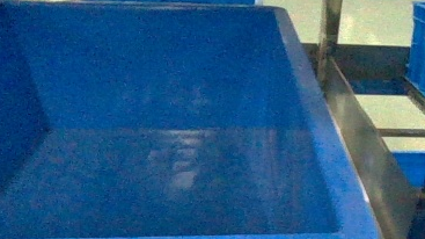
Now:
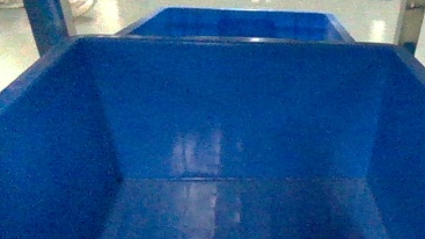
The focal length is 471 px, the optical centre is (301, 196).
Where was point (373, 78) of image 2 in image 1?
[263, 37]
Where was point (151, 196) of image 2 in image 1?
[72, 145]
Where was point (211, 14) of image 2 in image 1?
out of view
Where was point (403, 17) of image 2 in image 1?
out of view
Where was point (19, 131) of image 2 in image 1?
out of view
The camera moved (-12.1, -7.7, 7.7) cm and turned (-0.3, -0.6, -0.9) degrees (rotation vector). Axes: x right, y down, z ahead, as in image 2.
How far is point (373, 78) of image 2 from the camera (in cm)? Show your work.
Match in image 1: (263, 37)
Lens distortion: small
Corrected for the turn = (263, 37) rotated by (0.3, 0.6, 0.9) degrees = (270, 34)
Parallax in x = 270 - 373 = -103 px
Pixels from centre = 270 - 301 = -31 px
Depth = (focal length * move right - pixels from centre * move ahead) / parallax = (471 * (-12.1) - (-31) * 7.7) / (-103) = (-5699.1 - (-238.7)) / (-103) = -5460.4 / (-103) = 53.0 cm
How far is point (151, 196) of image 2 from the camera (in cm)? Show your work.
Match in image 1: (72, 145)
Lens distortion: small
Corrected for the turn = (72, 145) rotated by (0.3, 0.6, 0.9) degrees = (79, 139)
Parallax in x = 79 - 151 = -72 px
Pixels from centre = 79 - 301 = -222 px
Depth = (focal length * move right - pixels from centre * move ahead) / parallax = (471 * (-12.1) - (-222) * 7.7) / (-72) = (-5699.1 - (-1709.4)) / (-72) = -3989.7 / (-72) = 55.4 cm
